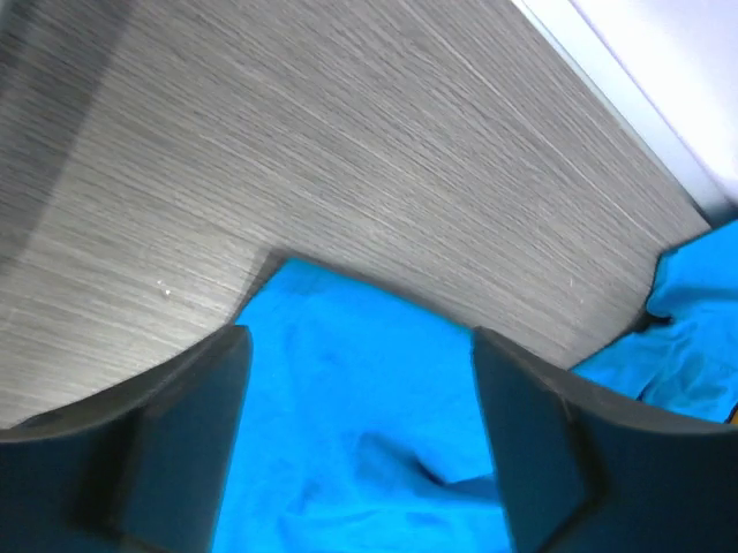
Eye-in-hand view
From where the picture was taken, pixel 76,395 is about 225 mm away.
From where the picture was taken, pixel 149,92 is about 196 mm away.
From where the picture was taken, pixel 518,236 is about 298 mm away.
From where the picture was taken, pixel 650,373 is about 398 mm away.
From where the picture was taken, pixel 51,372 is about 217 mm away.
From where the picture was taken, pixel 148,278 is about 220 mm away.
